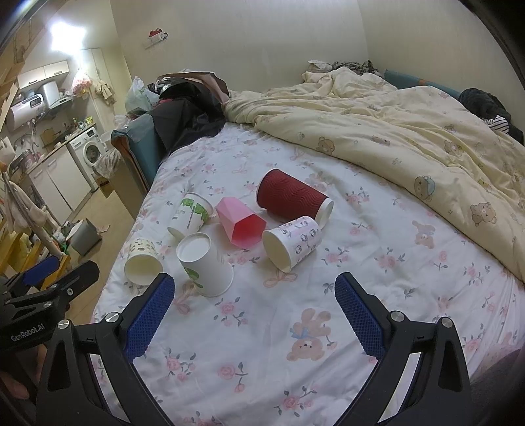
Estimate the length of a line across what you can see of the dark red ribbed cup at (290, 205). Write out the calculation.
Actual size ~ 7.3 cm
Edges: (284, 218), (303, 183)
Size in the image = sqrt((303 - 284)**2 + (218 - 183)**2) = 40 px
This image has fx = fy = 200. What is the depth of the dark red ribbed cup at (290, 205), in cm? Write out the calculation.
Distance = focal length * actual size / size in the image = 200 * 7.3 / 40 = 36.5 cm
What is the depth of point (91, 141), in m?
1.924
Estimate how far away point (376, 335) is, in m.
0.061
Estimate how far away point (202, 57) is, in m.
1.152
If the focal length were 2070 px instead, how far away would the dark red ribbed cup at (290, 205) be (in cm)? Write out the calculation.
Distance = focal length * actual size / size in the image = 2070 * 7.3 / 40 = 377.8 cm
